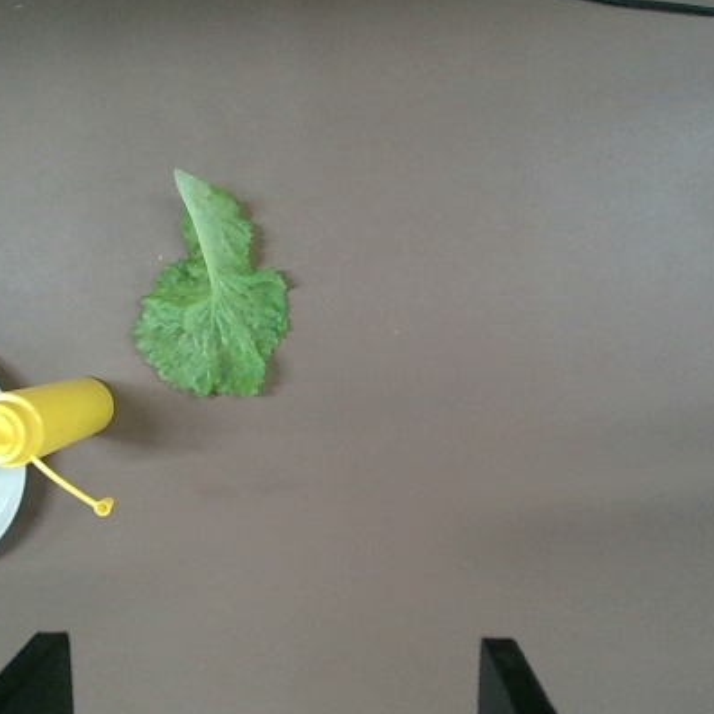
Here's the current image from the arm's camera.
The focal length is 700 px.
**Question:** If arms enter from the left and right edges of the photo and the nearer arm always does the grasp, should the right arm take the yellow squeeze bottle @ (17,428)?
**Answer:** no

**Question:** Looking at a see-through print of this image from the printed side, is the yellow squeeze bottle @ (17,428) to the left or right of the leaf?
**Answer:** left

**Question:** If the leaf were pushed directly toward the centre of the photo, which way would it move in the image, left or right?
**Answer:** right

